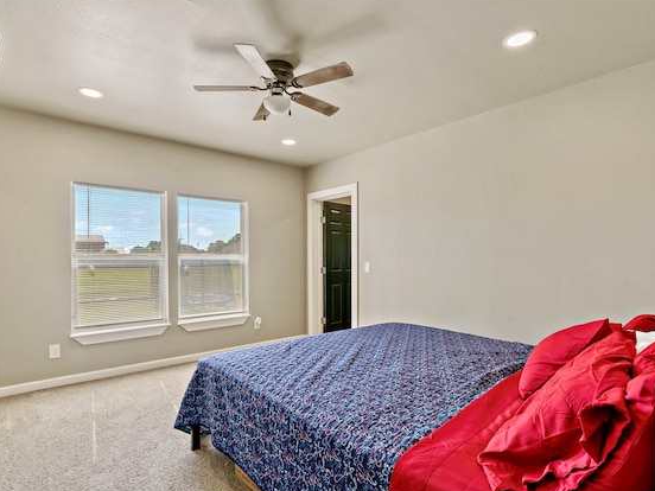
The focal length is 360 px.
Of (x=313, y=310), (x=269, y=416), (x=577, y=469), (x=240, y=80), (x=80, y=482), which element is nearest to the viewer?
(x=577, y=469)

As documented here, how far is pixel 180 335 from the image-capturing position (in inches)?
163

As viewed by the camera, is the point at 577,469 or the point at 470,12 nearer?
the point at 577,469

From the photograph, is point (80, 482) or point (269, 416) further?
point (80, 482)

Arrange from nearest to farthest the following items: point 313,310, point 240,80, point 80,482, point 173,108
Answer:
point 80,482, point 240,80, point 173,108, point 313,310

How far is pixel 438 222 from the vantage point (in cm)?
374

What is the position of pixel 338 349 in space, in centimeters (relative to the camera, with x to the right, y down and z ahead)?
(7, 67, 235)

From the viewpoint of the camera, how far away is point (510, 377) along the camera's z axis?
1.74 metres

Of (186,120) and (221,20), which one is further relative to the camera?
(186,120)

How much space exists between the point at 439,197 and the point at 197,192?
9.06 ft

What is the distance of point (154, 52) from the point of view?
2290 millimetres

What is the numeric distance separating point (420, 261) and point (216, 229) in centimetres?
250

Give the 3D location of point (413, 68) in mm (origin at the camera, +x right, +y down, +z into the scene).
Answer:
(600, -1242, 2556)

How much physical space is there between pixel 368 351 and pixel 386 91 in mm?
2010

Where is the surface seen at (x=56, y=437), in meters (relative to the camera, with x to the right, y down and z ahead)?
(-1.84, 1.30, 2.41)

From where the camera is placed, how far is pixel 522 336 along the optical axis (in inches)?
123

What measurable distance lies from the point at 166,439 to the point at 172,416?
1.19ft

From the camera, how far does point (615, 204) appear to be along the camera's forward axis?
266cm

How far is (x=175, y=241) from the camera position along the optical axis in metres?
4.13

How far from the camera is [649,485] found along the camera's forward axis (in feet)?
2.70

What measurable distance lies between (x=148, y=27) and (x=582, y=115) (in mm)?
3062

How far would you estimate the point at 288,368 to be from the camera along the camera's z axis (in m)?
1.93

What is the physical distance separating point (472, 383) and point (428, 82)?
217 cm
